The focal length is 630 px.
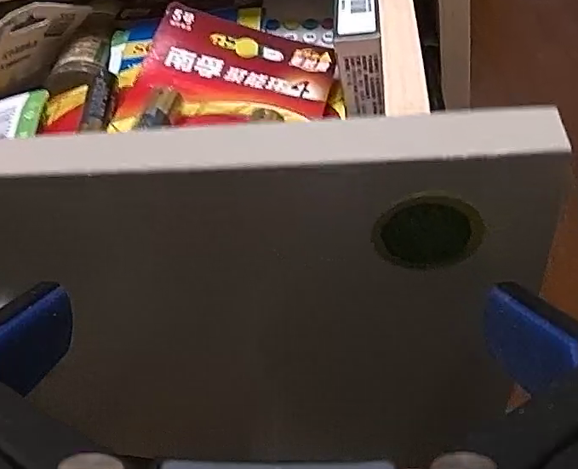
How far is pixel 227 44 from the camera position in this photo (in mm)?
261

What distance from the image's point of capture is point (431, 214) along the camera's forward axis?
11.8 cm

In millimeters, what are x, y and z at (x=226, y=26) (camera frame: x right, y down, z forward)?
(-27, -89, 264)

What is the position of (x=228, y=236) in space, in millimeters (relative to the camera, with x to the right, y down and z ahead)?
(-12, 0, 125)

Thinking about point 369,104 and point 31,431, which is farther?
point 369,104

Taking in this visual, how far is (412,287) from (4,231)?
9.0 centimetres

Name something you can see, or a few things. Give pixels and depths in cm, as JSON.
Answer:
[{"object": "red battery pack", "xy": [245, 75], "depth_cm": 25.5}]

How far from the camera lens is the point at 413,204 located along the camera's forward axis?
0.384ft

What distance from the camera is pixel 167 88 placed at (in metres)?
0.241

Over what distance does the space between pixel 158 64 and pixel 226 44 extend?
0.031 m

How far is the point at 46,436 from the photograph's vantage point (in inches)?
2.57

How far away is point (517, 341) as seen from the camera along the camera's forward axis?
4.25 inches

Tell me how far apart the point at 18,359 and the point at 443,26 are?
0.233 meters

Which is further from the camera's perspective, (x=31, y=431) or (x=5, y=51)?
(x=5, y=51)

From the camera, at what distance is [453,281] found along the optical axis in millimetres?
130

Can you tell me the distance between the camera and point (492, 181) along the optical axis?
11.3 centimetres

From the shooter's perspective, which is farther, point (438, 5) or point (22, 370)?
point (438, 5)
